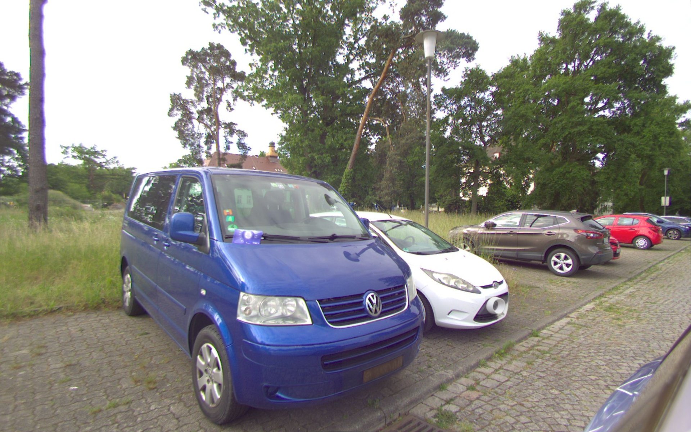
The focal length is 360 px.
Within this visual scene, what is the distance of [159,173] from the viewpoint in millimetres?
4315

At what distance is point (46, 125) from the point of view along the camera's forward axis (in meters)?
11.9

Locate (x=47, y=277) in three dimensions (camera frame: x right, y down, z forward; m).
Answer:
(-5.07, 1.08, 6.17)

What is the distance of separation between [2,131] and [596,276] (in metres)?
45.8

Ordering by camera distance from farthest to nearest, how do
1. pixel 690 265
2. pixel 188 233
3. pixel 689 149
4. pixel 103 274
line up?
1. pixel 689 149
2. pixel 690 265
3. pixel 103 274
4. pixel 188 233

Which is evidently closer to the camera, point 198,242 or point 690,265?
point 198,242

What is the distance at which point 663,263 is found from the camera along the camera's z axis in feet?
36.9

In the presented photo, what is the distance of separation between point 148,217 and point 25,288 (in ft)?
8.99

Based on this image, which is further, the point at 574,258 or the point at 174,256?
the point at 574,258

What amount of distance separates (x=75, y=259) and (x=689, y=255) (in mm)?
19129

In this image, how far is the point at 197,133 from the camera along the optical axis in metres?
45.5

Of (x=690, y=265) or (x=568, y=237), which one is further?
(x=690, y=265)

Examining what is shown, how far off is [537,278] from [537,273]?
2.58ft

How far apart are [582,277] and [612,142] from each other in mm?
43102

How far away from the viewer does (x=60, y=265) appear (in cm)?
640

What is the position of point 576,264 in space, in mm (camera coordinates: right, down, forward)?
(5709, 1237, 8679)

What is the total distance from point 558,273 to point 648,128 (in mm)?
42013

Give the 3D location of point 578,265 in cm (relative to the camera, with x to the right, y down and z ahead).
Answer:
(577, 124, 866)

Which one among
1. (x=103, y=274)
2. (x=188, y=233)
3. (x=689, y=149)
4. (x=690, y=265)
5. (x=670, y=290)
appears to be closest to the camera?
(x=188, y=233)

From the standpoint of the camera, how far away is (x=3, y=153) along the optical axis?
33.3 meters

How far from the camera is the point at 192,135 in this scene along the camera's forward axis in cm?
4558

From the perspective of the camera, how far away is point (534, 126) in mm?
47070

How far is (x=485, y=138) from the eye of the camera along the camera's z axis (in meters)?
43.8
